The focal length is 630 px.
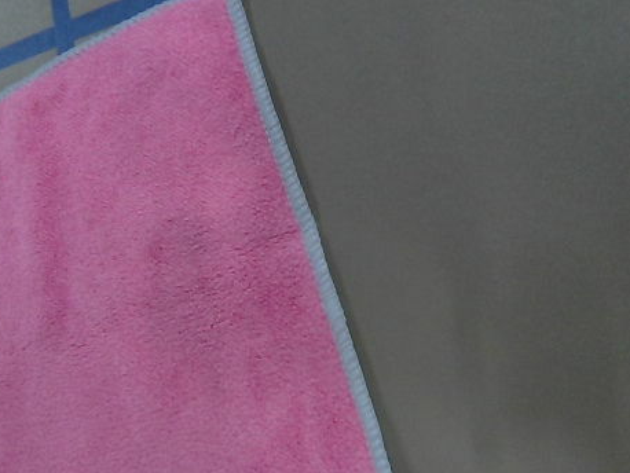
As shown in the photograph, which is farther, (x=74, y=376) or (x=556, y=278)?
(x=74, y=376)

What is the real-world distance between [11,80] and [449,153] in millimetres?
212

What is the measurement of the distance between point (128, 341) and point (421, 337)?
0.12 meters

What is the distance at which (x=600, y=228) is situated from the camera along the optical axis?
201mm

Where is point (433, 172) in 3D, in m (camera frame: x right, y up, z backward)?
(0.041, 0.022, -0.221)

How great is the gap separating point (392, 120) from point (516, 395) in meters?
0.10

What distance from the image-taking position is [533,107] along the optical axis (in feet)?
0.69

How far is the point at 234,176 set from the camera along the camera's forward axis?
0.25 metres

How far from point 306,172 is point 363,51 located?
48mm

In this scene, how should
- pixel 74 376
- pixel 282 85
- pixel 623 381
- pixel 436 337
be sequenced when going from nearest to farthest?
1. pixel 623 381
2. pixel 436 337
3. pixel 282 85
4. pixel 74 376

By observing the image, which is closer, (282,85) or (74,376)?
(282,85)

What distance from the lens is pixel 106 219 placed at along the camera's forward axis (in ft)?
0.90

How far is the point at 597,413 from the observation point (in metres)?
0.20

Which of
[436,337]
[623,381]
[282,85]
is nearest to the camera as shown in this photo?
[623,381]

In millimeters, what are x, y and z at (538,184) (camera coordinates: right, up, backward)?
(72, 17, -208)

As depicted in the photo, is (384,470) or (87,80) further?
(87,80)

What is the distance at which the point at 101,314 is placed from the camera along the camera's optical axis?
273 mm

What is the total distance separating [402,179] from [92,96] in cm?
14.5

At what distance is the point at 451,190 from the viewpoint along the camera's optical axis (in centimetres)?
21.8

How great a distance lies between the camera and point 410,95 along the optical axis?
0.23m

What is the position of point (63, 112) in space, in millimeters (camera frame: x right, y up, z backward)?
(-113, 56, -284)

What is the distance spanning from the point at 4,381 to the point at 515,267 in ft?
0.78

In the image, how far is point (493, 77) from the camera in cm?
21.4
